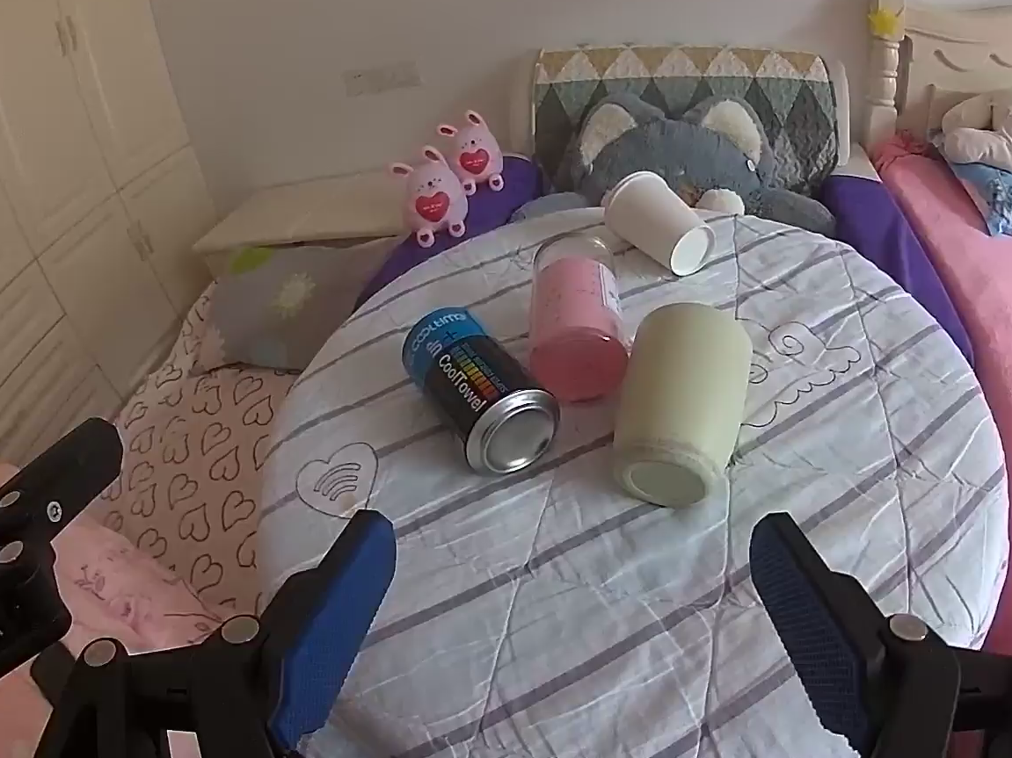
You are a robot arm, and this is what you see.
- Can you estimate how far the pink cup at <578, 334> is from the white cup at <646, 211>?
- 18.6 centimeters
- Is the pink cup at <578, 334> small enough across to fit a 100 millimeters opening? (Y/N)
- Y
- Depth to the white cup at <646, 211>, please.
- 46.6 centimeters
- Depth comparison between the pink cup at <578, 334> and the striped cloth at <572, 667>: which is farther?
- The pink cup
